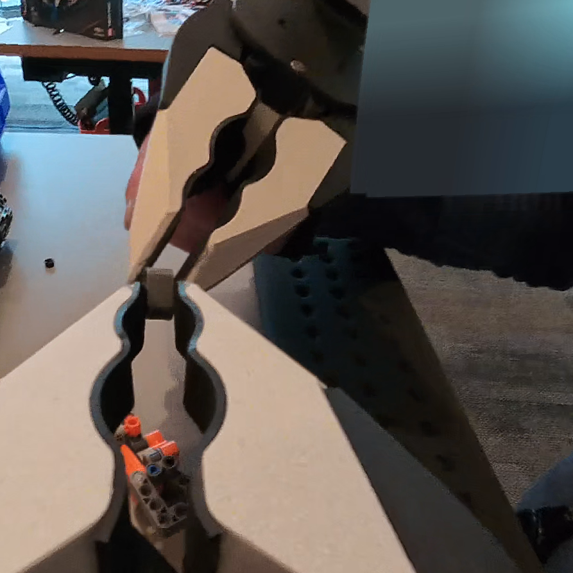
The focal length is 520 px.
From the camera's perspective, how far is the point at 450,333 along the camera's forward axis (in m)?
1.708

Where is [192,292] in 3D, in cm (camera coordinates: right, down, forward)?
(-2.3, 0.2, 12.4)

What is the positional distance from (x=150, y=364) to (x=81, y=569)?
0.248 meters

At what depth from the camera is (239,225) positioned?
0.176m

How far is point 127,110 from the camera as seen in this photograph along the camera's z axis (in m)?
1.638

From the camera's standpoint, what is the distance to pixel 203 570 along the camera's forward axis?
70 mm

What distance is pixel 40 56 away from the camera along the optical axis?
5.028ft

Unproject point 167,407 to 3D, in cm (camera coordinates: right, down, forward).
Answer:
(-6.6, 6.8, 27.7)

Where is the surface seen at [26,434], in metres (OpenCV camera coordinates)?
(-0.042, 0.024, 0.075)

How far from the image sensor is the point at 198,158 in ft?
0.589

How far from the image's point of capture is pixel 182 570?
0.201 m

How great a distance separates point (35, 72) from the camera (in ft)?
5.141

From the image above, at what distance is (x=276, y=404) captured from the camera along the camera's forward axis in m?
0.091
